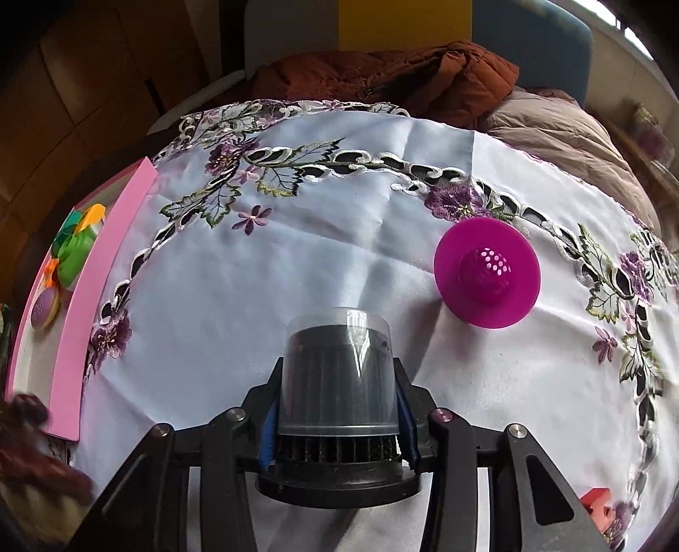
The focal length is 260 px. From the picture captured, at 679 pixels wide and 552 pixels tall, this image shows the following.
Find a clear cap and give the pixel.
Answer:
[338,378]

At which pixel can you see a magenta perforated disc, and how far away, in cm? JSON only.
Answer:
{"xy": [487, 273], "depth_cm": 10.8}

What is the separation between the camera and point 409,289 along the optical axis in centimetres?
13.6

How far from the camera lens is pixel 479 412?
10.3cm

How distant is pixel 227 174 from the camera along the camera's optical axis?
0.203m

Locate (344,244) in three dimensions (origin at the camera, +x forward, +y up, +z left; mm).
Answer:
(153, 31, -4)

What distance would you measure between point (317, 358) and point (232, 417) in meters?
0.035

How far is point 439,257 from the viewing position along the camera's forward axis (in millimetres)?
124

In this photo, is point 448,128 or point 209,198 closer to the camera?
point 209,198

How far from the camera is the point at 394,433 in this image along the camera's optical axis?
75mm

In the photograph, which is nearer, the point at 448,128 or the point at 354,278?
the point at 354,278

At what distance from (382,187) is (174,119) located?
738 millimetres

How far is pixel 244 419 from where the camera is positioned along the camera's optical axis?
73 mm

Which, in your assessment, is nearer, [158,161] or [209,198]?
[209,198]

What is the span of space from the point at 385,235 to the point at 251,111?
26.7cm

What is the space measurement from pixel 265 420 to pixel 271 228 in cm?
12.3

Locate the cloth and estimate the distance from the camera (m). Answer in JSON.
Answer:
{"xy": [238, 306], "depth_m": 0.139}

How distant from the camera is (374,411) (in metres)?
0.074

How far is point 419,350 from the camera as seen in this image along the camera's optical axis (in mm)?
121

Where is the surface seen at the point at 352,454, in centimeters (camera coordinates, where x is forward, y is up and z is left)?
(7.0, -4.8, -0.4)
